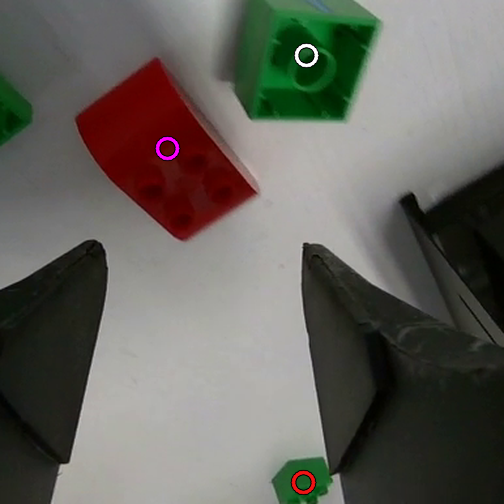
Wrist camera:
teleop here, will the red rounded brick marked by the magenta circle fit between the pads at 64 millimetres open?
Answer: yes
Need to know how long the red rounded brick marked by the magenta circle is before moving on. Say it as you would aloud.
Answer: fifty-five millimetres
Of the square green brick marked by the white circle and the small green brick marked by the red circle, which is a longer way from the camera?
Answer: the small green brick
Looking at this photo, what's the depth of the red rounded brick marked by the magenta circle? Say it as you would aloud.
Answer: one hundred fifty-one millimetres
